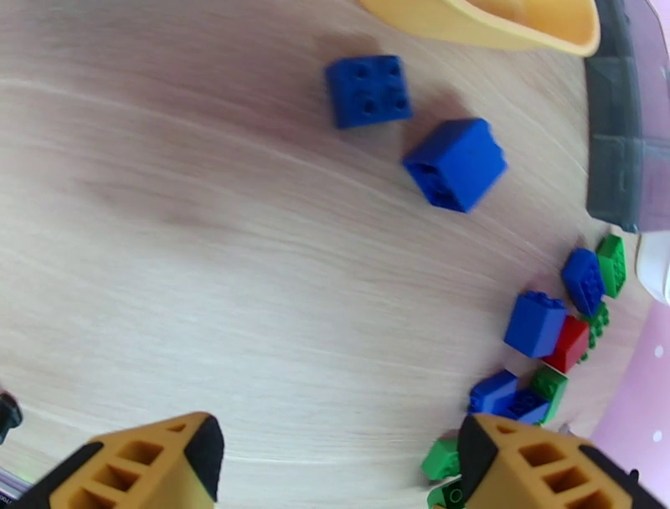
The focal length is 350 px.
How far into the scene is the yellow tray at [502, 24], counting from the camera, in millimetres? 102mm
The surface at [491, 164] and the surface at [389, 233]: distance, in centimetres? 6.5cm
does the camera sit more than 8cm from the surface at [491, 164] yes
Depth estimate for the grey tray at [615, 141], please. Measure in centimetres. 20.3cm
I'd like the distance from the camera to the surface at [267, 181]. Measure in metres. 0.155m
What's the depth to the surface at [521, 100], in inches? 7.7in
